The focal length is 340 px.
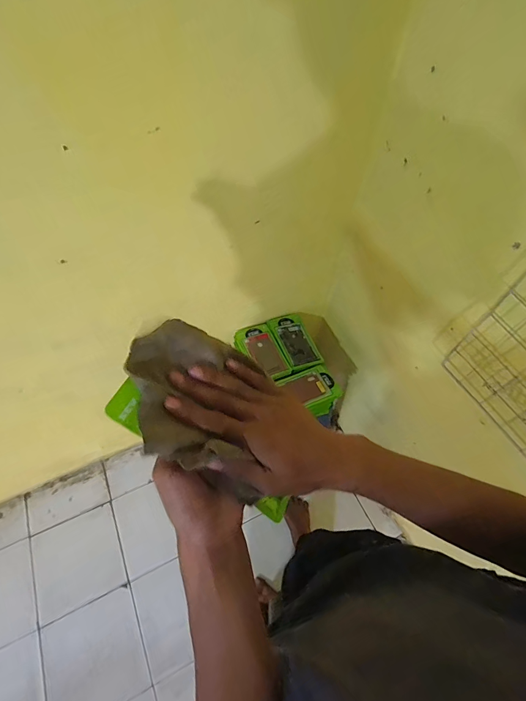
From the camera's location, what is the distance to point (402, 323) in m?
0.925

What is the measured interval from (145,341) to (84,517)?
1.223 metres

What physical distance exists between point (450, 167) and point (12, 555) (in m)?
1.830

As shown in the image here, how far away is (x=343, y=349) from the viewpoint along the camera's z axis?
4.077 feet

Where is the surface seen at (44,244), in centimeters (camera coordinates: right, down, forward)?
(-41.2, -19.9, 65.0)

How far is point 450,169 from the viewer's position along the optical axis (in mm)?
663

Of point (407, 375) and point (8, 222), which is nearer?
point (8, 222)

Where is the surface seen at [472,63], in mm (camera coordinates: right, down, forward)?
(349, -478, 573)

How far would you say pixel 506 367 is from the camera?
66.8 cm

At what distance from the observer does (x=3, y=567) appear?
1.265 metres

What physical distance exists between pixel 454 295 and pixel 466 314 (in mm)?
48

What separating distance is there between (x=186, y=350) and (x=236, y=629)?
0.844 feet

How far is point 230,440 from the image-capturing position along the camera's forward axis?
314mm

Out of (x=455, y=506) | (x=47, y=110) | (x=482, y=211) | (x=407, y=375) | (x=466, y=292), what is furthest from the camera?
(x=407, y=375)

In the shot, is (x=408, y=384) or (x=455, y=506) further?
(x=408, y=384)

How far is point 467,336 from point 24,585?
5.575ft

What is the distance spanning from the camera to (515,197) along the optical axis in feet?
1.855

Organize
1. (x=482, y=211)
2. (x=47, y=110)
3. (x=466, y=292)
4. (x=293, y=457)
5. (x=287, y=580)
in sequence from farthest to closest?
(x=466, y=292), (x=482, y=211), (x=47, y=110), (x=287, y=580), (x=293, y=457)

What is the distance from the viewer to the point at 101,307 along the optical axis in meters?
0.810

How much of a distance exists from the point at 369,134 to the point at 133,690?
1.728 metres

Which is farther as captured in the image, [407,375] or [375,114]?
[407,375]

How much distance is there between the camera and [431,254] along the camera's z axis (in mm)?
760

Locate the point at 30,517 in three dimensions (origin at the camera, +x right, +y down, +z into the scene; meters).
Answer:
(-0.878, 0.631, 1.298)
